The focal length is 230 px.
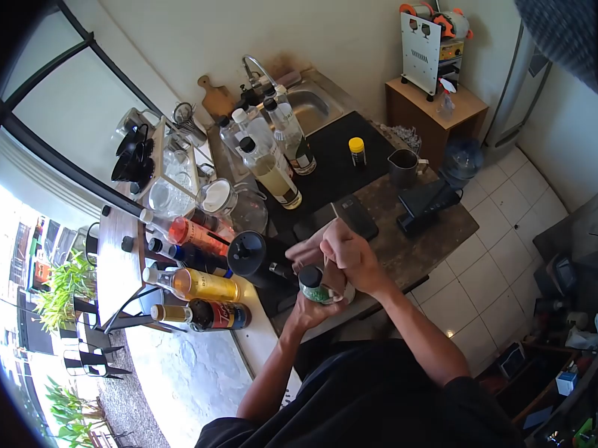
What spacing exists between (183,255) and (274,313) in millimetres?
272

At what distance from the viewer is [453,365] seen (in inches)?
10.13

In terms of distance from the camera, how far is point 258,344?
0.55 metres

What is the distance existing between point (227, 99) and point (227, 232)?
0.62 m

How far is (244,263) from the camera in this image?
471 millimetres

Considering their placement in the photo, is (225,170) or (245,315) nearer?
(245,315)

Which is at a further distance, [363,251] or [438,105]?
[438,105]

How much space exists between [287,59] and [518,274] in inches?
69.40

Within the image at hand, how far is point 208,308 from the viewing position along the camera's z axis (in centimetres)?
44.3

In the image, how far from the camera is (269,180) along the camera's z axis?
0.55 metres

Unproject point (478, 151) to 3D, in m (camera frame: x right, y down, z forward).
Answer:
(0.963, -0.407, 0.918)

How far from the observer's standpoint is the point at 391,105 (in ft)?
3.99

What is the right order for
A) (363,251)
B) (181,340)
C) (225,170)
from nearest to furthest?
(363,251) < (225,170) < (181,340)

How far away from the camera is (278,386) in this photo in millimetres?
351

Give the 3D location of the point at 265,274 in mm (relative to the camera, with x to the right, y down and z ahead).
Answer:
(-87, 128, 571)

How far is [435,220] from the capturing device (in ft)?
1.69

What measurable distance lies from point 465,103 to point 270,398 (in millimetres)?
1426

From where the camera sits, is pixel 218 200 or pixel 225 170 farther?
pixel 225 170

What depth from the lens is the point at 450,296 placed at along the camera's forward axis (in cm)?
107.5

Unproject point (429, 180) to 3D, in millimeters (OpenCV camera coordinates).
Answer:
(368, -128, 570)

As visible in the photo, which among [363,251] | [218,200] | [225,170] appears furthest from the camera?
[225,170]

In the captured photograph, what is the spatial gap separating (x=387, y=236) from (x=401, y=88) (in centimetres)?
96.3

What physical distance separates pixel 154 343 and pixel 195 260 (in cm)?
192.2
